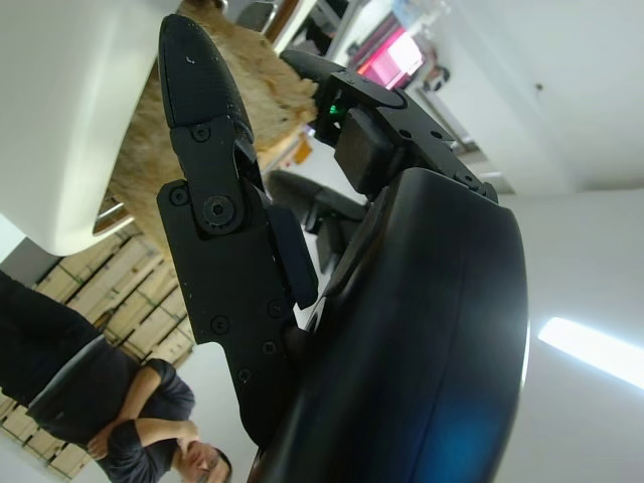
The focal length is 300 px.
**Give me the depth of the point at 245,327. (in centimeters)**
7.5 centimeters.

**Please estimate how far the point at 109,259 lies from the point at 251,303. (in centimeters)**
305.5 centimeters.

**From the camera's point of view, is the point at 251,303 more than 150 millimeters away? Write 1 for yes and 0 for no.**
0

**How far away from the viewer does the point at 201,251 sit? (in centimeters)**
7.6 centimeters.

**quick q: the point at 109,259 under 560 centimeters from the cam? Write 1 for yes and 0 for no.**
1

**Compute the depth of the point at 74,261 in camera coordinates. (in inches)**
97.5 inches.

